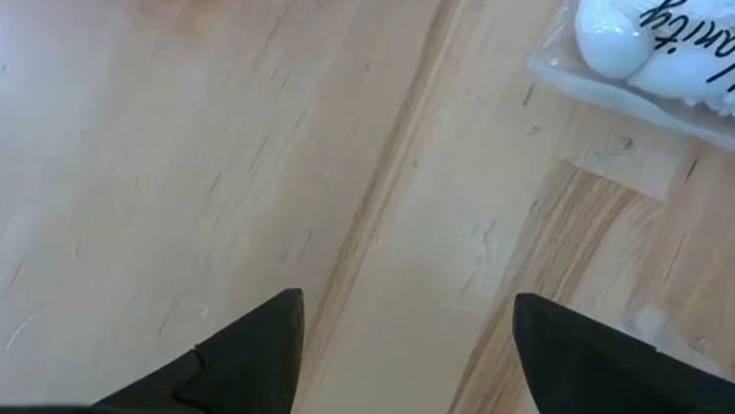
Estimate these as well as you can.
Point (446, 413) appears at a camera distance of 15.8 centimetres.
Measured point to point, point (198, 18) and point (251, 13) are 2.0 centimetres apart.
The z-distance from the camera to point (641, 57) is 15.8 centimetres.
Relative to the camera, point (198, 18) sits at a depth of 18.2 centimetres.
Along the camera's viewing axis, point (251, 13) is 18.2 centimetres out.
